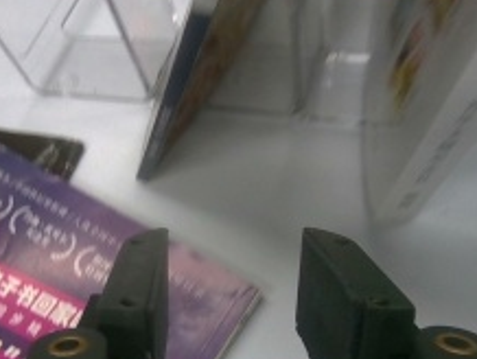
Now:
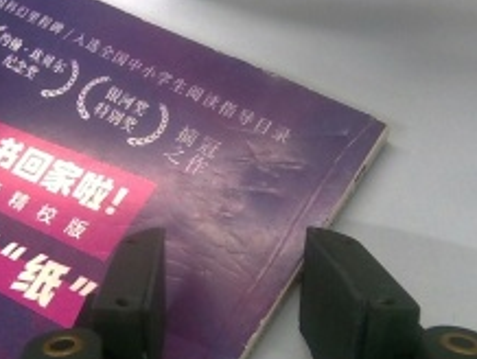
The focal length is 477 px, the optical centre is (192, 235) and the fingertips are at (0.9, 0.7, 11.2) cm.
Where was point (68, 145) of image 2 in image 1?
[67, 292]
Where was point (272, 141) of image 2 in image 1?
[193, 296]
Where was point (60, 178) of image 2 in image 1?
[61, 314]
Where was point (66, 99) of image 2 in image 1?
[67, 261]
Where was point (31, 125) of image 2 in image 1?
[44, 277]
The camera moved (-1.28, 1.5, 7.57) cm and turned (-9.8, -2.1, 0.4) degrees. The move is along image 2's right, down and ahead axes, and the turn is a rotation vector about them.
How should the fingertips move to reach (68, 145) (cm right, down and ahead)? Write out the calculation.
In image 1: (67, 292)
Lens distortion: small
Corrected for the turn = (67, 292) rotated by (9.8, 2.1, -0.4) degrees = (86, 211)
Shift in y = 211 − 145 = 66 px
Pixels from centre = 211 − 235 = -24 px
Depth = (focal length × move down − pixels from centre × move ahead) ÷ shift = (477 × 1.5 − (-24) × 7.57) ÷ 66 = (715.5 − (-181.68)) ÷ 66 = 897.18 ÷ 66 = 13.6 cm
Right of the camera = (x − centre x) × depth ÷ focal length = (68 − 192) × 13.6 ÷ 477 = -3.5 cm
Down from the camera = (y − centre y) × depth ÷ focal length = (145 − 235) × 13.6 ÷ 477 = -2.6 cm
From the fingertips = (right, down, depth) − fingertips = (-3.5, -2.6, 13.6) − (0.9, 0.7, 11.2) = (-4.4, -3.3, 2.4) cm
Would the fingertips close on that exact spot? no
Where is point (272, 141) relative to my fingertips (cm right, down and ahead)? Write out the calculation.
In image 1: (193, 296)
Lens distortion: small
Corrected for the turn = (193, 296) rotated by (9.8, 2.1, -0.4) degrees = (211, 214)
Shift in y = 214 − 141 = 73 px
Pixels from centre = 214 − 235 = -21 px
Depth = (focal length × move down − pixels from centre × move ahead) ÷ shift = (477 × 1.5 − (-21) × 7.57) ÷ 73 = (715.5 − (-158.97)) ÷ 73 = 874.47 ÷ 73 = 12.0 cm
Right of the camera = (x − centre x) × depth ÷ focal length = (272 − 192) × 12.0 ÷ 477 = 2.0 cm
Down from the camera = (y − centre y) × depth ÷ focal length = (141 − 235) × 12.0 ÷ 477 = -2.4 cm
From the fingertips = (right, down, depth) − fingertips = (2.0, -2.4, 12.0) − (0.9, 0.7, 11.2) = (1.1, -3.1, 0.8) cm
Would the fingertips close on that exact spot? no
